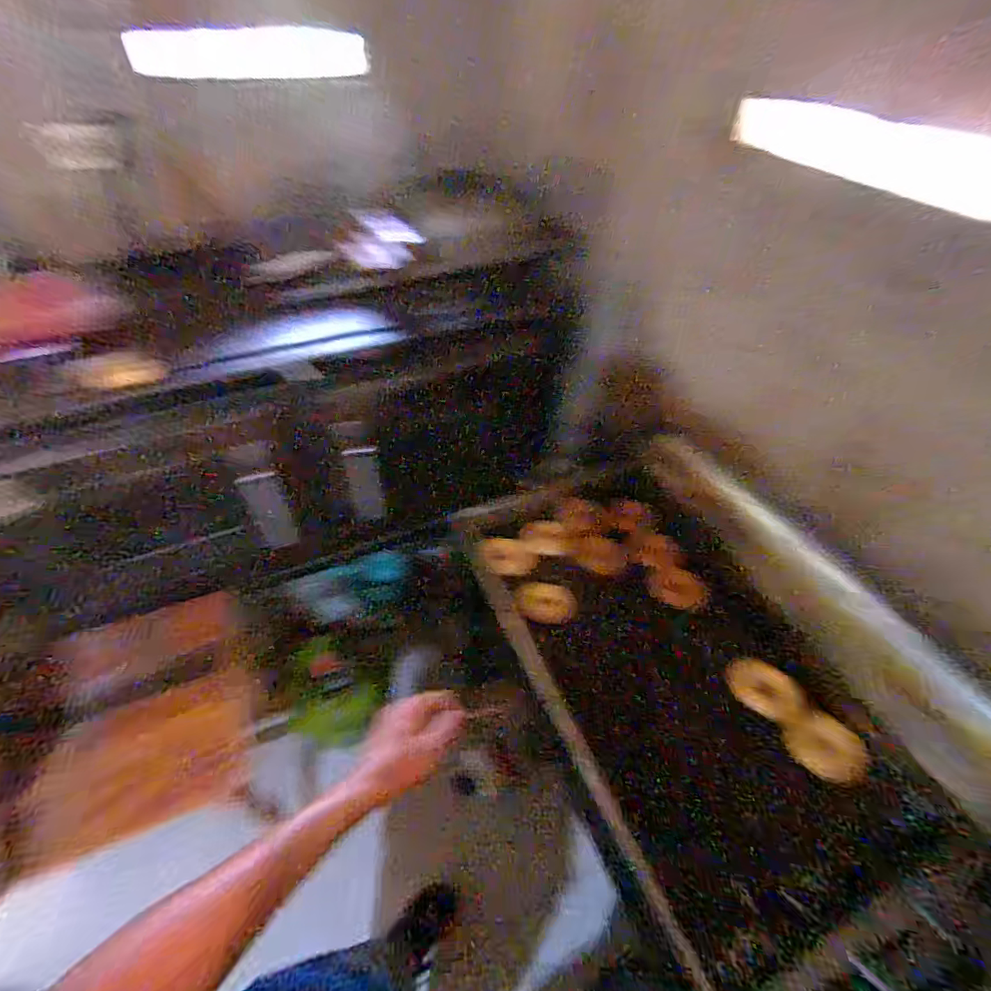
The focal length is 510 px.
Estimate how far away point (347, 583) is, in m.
1.01
